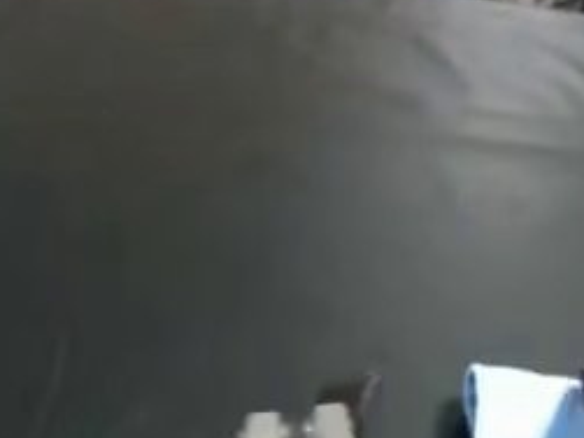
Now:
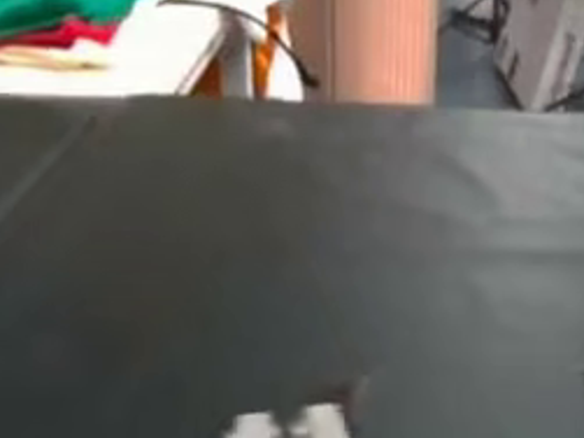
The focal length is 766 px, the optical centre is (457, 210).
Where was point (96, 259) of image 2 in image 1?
[34, 104]
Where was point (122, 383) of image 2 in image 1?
[53, 234]
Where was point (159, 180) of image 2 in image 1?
[110, 29]
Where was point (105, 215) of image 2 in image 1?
[48, 59]
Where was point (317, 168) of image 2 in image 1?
[284, 36]
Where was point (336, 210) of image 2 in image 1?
[300, 81]
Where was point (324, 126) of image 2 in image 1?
out of view
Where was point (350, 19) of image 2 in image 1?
out of view
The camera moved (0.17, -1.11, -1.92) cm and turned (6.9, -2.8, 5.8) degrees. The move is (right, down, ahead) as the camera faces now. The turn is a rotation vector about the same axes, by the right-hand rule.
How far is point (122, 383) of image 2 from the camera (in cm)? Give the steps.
Same point in image 1: (53, 234)
Lens distortion: small
Without the rotation = (53, 234) rotated by (-6.9, 2.8, -5.8) degrees = (103, 364)
Parallax in x = 103 - 122 = -19 px
Pixels from centre = 103 - 457 = -354 px
Depth = (focal length * move right - pixels from centre * move ahead) / parallax = (766 * 0.17 - (-354) * (-1.92)) / (-19) = (130.22 - 679.68) / (-19) = -549.46 / (-19) = 28.9 cm
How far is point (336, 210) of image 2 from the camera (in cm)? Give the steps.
Same point in image 1: (300, 81)
Lens distortion: small
Without the rotation = (300, 81) rotated by (-6.9, 2.8, -5.8) degrees = (333, 189)
Parallax in y = 189 - 210 = -21 px
Pixels from centre = 189 - 210 = -21 px
Depth = (focal length * move down - pixels from centre * move ahead) / parallax = (766 * (-1.11) - (-21) * (-1.92)) / (-21) = (-850.26 - 40.32) / (-21) = -890.58 / (-21) = 42.4 cm
